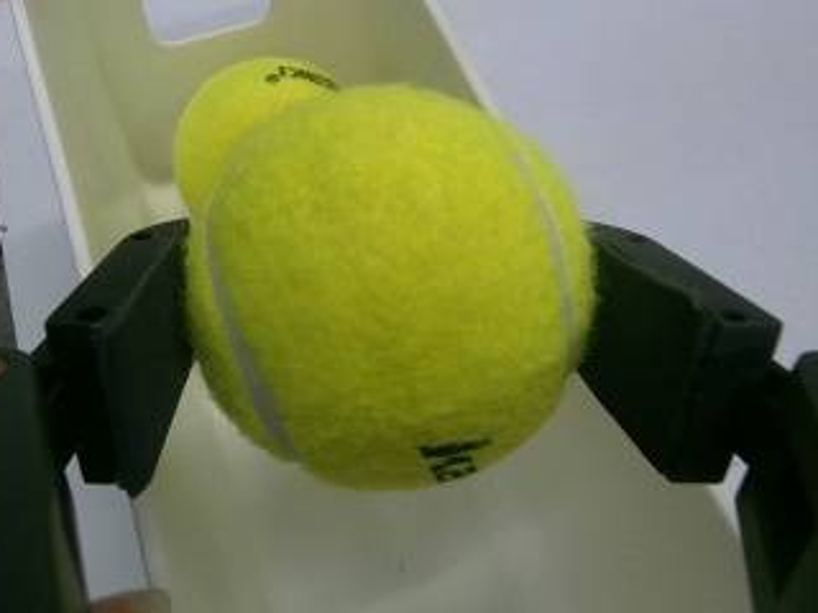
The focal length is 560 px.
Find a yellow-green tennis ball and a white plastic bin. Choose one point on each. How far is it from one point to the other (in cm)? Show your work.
Yellow-green tennis ball: pixel (264, 83), depth ≈ 15.9 cm
White plastic bin: pixel (566, 532), depth ≈ 15.7 cm
Offset in the image plane ≈ 15.5 cm
Depth offset = 15.9 − 15.7 = 0.2 cm
Distance = √(offset in the image plane² + depth offset²) = √(15.5² + 0.2²) = 15.5 cm
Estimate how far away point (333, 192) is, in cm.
7.7
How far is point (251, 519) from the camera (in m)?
0.178
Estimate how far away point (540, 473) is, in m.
0.161
